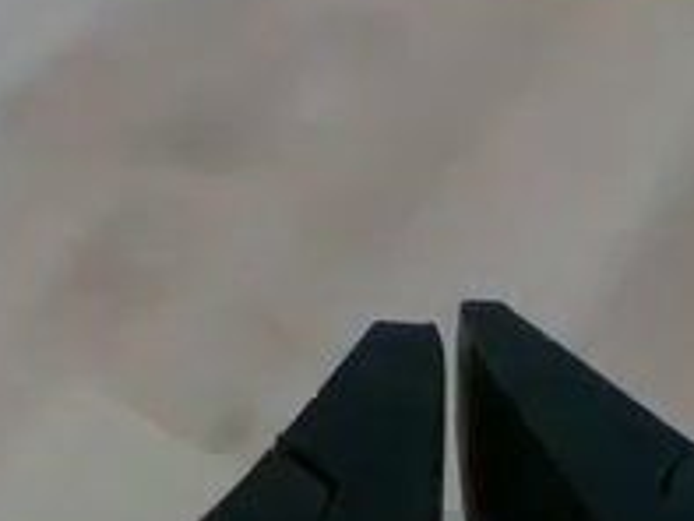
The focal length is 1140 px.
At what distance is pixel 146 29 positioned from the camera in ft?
1.184

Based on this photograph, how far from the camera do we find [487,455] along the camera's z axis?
9.1cm

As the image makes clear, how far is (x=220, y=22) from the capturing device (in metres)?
0.359

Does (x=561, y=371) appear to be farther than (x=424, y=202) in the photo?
No

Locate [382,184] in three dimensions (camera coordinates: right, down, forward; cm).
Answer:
(0.9, -2.1, 30.3)

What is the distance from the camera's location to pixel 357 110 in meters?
0.323

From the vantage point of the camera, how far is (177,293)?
0.288 metres

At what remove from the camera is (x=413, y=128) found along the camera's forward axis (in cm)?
31.5

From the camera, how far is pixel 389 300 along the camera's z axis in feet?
0.910

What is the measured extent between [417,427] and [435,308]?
0.639ft

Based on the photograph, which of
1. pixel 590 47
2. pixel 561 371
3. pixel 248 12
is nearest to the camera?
pixel 561 371

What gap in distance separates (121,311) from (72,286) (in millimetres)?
17

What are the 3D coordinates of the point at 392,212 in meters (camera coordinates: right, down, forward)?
(0.011, -0.013, 0.295)

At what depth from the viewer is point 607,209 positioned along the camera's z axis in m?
0.287

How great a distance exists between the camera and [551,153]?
0.993 feet

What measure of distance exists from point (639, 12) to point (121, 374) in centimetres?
18.3

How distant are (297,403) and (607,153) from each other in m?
0.107

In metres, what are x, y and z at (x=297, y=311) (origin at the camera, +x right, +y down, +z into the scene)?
(-0.012, 0.012, 0.278)

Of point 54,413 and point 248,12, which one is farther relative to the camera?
point 248,12

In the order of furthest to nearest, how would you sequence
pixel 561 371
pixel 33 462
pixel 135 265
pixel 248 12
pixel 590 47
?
pixel 248 12, pixel 590 47, pixel 135 265, pixel 33 462, pixel 561 371

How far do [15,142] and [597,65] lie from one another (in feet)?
0.560

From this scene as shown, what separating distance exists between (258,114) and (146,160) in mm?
35
